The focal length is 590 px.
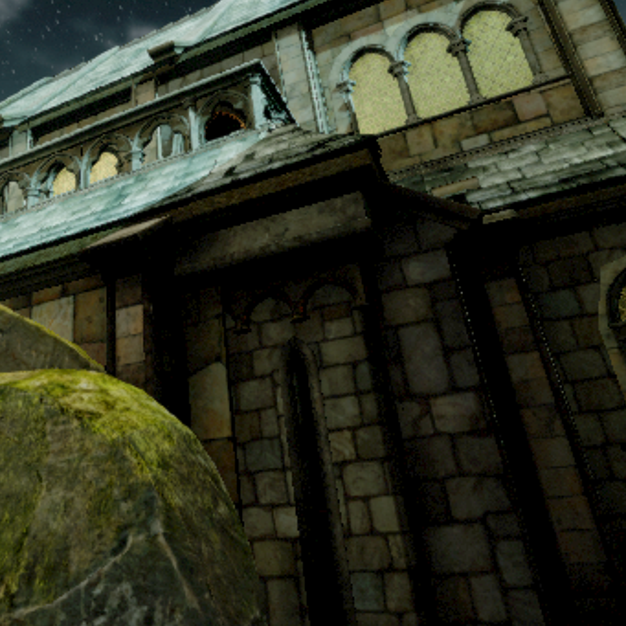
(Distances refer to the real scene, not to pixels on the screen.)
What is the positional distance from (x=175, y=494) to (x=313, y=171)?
13.3ft

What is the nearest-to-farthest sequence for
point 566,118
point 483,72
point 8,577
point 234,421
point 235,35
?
point 8,577
point 234,421
point 566,118
point 235,35
point 483,72

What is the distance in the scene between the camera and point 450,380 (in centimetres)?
572

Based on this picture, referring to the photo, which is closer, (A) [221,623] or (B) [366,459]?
(A) [221,623]

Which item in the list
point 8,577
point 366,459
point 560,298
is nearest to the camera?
point 8,577

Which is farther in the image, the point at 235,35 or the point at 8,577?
the point at 235,35

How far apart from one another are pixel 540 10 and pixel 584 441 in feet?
21.6

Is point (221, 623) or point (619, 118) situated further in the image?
point (619, 118)

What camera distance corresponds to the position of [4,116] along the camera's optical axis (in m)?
11.8

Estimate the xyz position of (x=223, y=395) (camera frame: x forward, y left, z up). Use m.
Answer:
(5.82, 0.91, -0.79)

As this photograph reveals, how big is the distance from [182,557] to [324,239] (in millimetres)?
3920

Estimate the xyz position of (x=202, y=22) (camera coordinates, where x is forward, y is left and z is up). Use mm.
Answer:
(13664, 2704, 7213)

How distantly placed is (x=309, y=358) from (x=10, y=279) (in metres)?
3.87

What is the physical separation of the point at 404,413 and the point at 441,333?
82cm

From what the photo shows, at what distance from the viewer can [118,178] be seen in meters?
7.98

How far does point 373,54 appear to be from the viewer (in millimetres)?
10287

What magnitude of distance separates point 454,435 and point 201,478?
134 inches

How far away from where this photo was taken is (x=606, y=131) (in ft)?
27.3

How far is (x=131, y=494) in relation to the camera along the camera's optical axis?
2.26 meters

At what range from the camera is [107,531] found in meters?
2.18

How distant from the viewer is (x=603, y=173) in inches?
292

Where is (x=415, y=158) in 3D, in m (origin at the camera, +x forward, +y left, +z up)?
(9.45, -1.56, 2.45)

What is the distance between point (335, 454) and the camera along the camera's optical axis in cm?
547
